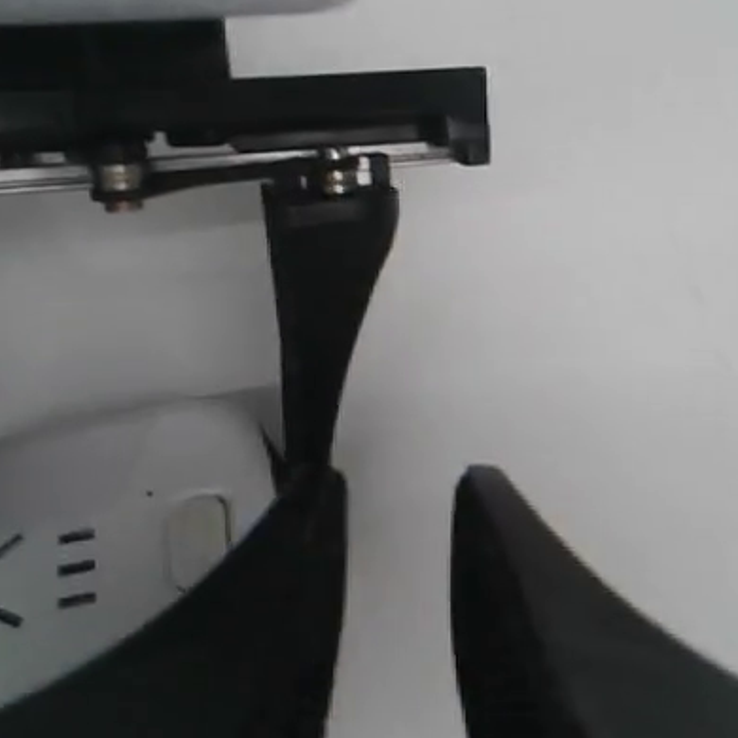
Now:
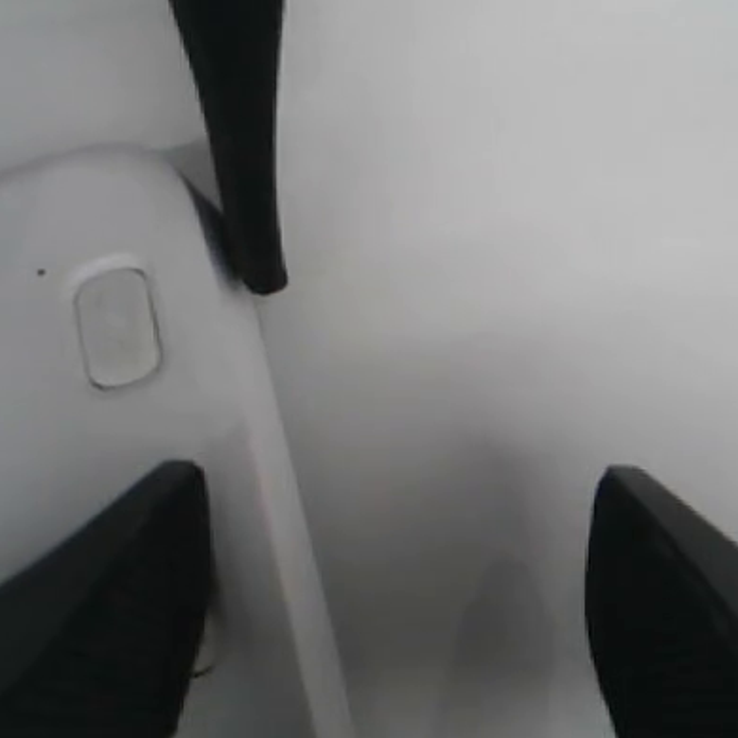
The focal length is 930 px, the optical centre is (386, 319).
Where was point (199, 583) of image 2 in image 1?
on the gripper
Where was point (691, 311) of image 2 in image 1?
[623, 573]
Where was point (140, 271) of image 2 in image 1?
[222, 499]
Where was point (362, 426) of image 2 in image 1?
[365, 633]
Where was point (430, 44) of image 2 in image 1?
[448, 340]
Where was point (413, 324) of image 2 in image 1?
[413, 555]
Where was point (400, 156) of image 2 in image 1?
[417, 422]
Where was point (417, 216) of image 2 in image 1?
[424, 470]
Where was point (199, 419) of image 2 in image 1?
hidden
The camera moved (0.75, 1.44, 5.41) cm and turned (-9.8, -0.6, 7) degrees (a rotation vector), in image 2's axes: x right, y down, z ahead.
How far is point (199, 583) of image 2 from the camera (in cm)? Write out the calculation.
In image 1: it moves with the camera, so can't triangulate
Depth: about 11.2 cm
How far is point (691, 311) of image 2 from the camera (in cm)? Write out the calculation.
In image 1: (623, 573)
Lens distortion: small
Corrected for the turn = (623, 573) rotated by (9.8, 0.6, -7) degrees = (645, 379)
Parallax in y = 379 - 311 = 68 px
Pixels from centre = 379 - 319 = 60 px
Depth = (focal length * move down - pixels from centre * move ahead) / parallax = (930 * 1.44 - 60 * 5.41) / 68 = (1339.2 - 324.6) / 68 = 1014.6 / 68 = 14.9 cm
